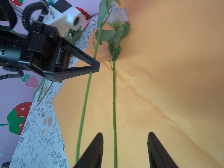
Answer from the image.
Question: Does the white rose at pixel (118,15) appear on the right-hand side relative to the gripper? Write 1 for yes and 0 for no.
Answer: 0

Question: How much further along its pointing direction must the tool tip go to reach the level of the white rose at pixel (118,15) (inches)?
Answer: 12.5 inches

